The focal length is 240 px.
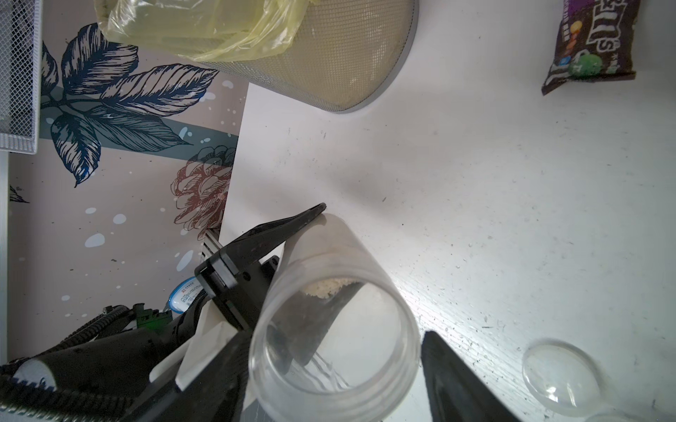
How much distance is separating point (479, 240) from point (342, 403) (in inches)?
9.60

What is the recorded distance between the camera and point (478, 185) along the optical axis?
0.908 feet

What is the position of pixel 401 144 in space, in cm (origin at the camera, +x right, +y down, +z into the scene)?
(9.3, -8.4, 33.4)

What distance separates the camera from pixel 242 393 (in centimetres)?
8.7

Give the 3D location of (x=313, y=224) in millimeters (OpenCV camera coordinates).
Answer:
(-17, 12, 183)

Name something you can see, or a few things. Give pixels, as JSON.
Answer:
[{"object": "loose clear lid", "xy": [561, 376]}]

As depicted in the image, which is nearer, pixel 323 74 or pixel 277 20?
pixel 277 20

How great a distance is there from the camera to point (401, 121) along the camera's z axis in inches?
13.20

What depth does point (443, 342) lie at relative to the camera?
8.5cm

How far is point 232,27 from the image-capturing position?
0.586 feet

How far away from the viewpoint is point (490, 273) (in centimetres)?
26.9

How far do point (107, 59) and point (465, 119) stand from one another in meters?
0.629

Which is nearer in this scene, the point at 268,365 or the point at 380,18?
the point at 268,365

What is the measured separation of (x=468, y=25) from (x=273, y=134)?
1.241 feet

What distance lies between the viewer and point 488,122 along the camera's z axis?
0.890 feet

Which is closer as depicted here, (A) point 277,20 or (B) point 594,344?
(A) point 277,20

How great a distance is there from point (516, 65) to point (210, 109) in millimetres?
624

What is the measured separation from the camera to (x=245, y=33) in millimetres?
188
